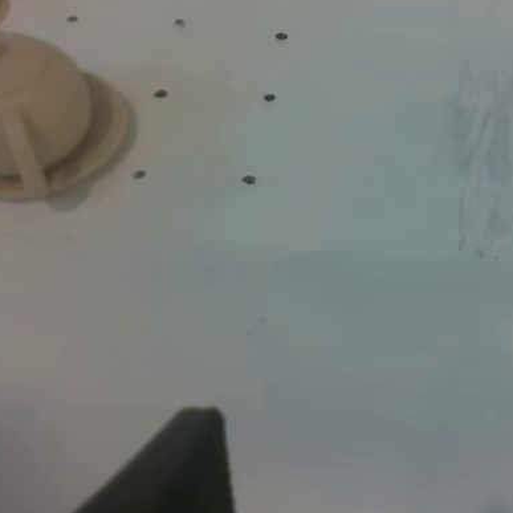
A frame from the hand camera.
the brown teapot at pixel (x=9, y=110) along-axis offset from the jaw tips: 33 cm
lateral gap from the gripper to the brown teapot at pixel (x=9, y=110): 20 cm to the left
